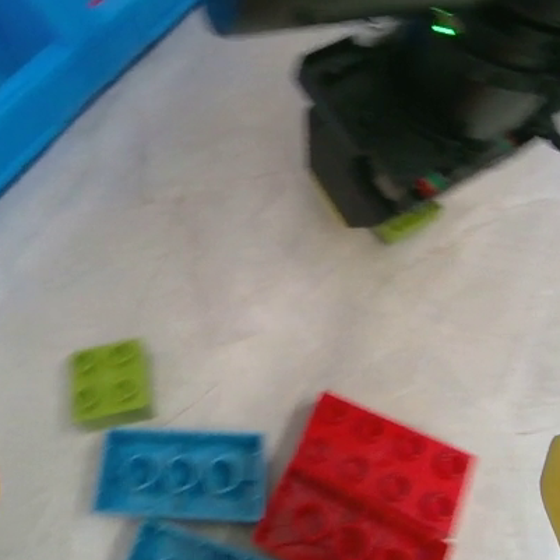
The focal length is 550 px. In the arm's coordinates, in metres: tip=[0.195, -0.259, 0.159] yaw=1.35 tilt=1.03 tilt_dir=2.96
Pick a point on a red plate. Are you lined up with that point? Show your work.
Red plate: at (363, 495)
Spot straight below the gripper: (289, 543)
Error right in the picture ≈ 0.028 m
Error up in the picture ≈ 0.016 m
Picture right, in the arm's axes = (cos(yaw), sin(yaw)) = (cos(1.35), sin(1.35)) = (0.219, 0.976)
Picture up, in the arm's axes = (-sin(yaw), cos(yaw)) = (-0.976, 0.219)
Move = error right × picture right + error up × picture up = 0.028 × (0.219, 0.976) + 0.016 × (-0.976, 0.219) = (-0.009, 0.031) m
Target = tip + move = (0.195, -0.259) + (-0.009, 0.031) = (0.186, -0.228) m
Distance to move = √((-0.009)² + 0.031²) = 0.032 m
Lined up (within 0.02 m)? 0.032 ≥ 0.02, so no
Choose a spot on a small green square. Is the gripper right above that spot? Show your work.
Small green square: at (112, 383)
Spot straight below the gripper: (289, 543)
Error right in the picture ≈ -0.072 m
Error up in the picture ≈ 0.062 m
Picture right, in the arm's axes = (cos(yaw), sin(yaw)) = (cos(1.35), sin(1.35)) = (0.219, 0.976)
Picture up, in the arm's axes = (-sin(yaw), cos(yaw)) = (-0.976, 0.219)
Move = error right × picture right + error up × picture up = -0.072 × (0.219, 0.976) + 0.062 × (-0.976, 0.219) = (-0.076, -0.057) m
Target = tip + move = (0.195, -0.259) + (-0.076, -0.057) = (0.119, -0.316) m
Distance to move = √((-0.076)² + (-0.057)²) = 0.095 m
Lined up (within 0.02 m)? 0.095 ≥ 0.02, so no
